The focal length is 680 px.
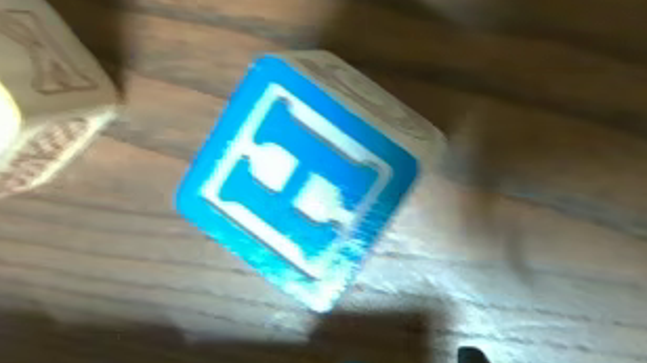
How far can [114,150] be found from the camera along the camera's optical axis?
148 mm

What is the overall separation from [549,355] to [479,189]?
0.035m

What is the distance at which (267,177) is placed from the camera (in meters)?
0.106

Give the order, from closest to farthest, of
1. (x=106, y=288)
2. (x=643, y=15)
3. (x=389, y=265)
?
(x=643, y=15), (x=389, y=265), (x=106, y=288)

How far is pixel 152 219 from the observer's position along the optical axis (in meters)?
0.148

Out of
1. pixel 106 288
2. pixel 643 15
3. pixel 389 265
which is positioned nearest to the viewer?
pixel 643 15

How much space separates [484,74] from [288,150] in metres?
0.042

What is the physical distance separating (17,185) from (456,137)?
0.088 meters

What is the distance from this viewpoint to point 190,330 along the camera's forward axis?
151 millimetres

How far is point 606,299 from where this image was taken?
12.3 cm

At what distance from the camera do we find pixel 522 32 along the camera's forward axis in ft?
0.389

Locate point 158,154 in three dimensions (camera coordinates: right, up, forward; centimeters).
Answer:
(-3.3, 0.6, 14.5)

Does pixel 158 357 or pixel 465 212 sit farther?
pixel 158 357

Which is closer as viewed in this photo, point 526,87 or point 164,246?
point 526,87

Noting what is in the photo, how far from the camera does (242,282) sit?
14.5cm

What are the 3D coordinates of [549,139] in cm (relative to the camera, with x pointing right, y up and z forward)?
(4.1, 0.8, 12.1)

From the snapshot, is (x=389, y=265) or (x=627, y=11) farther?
(x=389, y=265)

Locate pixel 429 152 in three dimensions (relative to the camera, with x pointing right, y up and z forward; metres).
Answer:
(0.017, 0.005, 0.108)

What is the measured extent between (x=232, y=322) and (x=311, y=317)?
0.018 metres

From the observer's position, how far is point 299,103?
102 millimetres

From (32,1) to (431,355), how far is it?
0.107 m

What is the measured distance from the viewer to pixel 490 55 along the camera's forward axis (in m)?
0.121

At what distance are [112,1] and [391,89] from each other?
6.0cm
